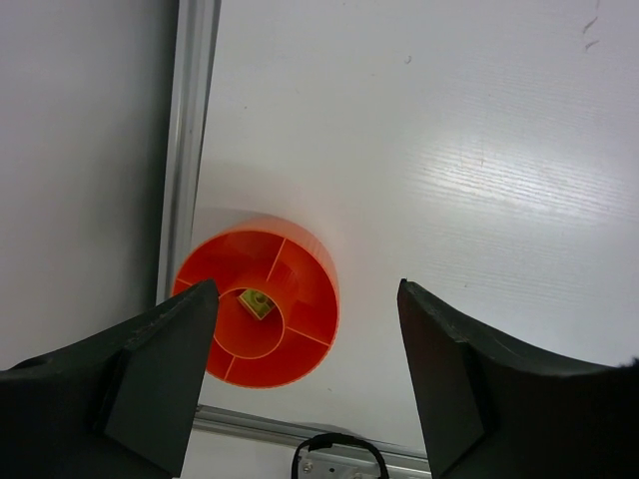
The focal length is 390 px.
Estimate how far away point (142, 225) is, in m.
0.490
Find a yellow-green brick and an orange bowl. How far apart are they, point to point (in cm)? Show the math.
Yellow-green brick: pixel (257, 302), depth: about 37.3 cm
Orange bowl: pixel (319, 289), depth: about 39.9 cm
Offset across the image: about 6.0 cm
Depth offset = 39.9 - 37.3 = 2.6 cm
Distance = sqrt(offset across the image^2 + depth offset^2) = sqrt(6.0^2 + 2.6^2) = 6.5 cm
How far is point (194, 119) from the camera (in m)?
0.428
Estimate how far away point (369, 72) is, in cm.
38.2
